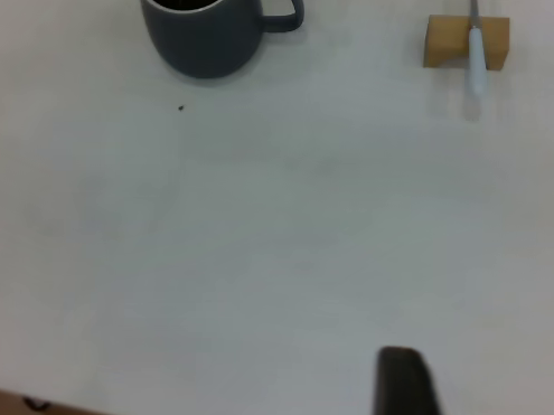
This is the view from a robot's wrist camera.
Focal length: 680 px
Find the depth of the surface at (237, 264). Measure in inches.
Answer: About 19.6in
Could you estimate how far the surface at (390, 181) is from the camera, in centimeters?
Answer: About 51.3cm
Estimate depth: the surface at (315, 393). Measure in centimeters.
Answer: About 46.2cm
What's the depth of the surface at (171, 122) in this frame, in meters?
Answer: About 0.547m
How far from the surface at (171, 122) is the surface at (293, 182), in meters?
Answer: About 0.113m
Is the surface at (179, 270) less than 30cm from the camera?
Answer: No
